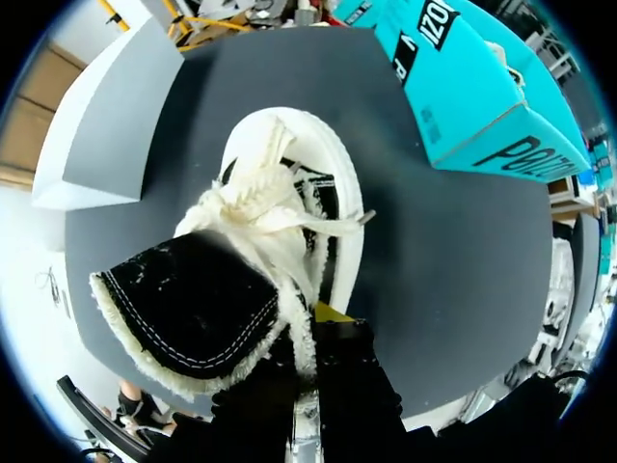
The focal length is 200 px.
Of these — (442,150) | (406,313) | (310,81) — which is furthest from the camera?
(310,81)

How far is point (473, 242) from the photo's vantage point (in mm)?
202

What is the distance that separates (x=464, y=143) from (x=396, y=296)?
174mm

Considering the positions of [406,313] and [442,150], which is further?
[406,313]

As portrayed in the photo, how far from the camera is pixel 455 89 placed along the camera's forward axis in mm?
119

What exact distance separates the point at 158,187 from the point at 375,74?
0.342 meters

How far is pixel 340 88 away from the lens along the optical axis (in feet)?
0.719

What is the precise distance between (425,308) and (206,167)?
31.1cm

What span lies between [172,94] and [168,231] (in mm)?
237

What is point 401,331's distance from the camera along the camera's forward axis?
0.199m

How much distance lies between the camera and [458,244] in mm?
202

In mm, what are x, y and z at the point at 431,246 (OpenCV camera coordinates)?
(141, 20, 204)

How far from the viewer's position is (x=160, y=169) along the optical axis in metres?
0.221

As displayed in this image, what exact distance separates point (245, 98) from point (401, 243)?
264mm

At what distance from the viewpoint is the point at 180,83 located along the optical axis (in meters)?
0.230

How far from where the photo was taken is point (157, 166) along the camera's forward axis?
221 millimetres

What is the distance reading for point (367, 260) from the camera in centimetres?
20.5

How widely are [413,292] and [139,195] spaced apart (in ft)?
1.250

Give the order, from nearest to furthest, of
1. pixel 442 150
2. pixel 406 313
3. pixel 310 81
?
pixel 442 150 → pixel 406 313 → pixel 310 81

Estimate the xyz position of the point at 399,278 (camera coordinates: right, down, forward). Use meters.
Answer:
(0.099, 0.053, 0.203)

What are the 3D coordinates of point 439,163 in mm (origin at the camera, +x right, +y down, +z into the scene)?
(151, -76, 193)

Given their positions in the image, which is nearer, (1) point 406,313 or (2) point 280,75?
(1) point 406,313
